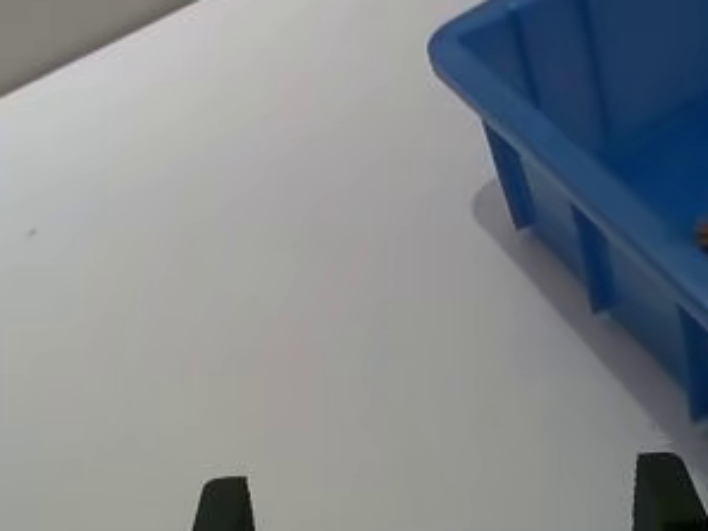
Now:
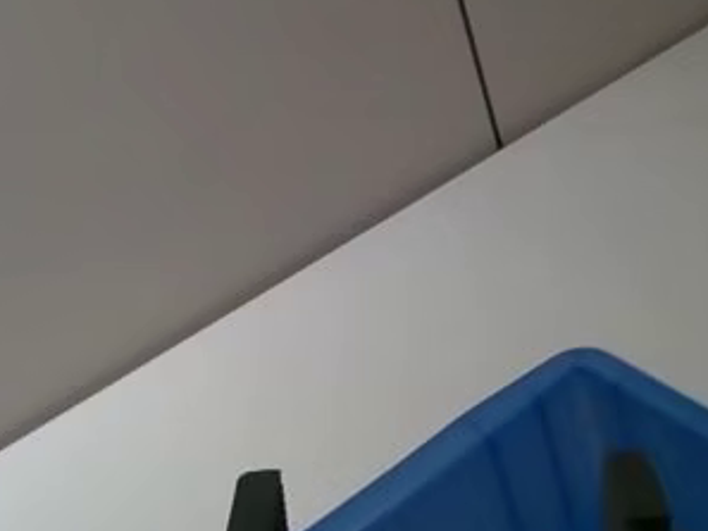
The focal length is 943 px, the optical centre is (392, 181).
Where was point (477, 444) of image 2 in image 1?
out of view
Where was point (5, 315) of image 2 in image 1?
out of view
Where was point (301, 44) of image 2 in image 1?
out of view
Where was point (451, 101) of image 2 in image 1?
out of view
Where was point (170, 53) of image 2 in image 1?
out of view
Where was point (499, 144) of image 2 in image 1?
out of view
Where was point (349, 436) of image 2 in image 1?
out of view
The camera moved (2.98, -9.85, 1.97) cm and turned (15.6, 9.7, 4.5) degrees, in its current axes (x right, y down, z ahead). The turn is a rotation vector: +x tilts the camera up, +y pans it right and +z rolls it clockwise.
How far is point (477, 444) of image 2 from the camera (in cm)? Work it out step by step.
Same point in image 1: out of view, so can't triangulate
Estimated depth ~ 29.8 cm
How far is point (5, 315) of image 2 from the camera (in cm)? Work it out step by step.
Same point in image 1: out of view, so can't triangulate
Estimated depth ~ 48.1 cm
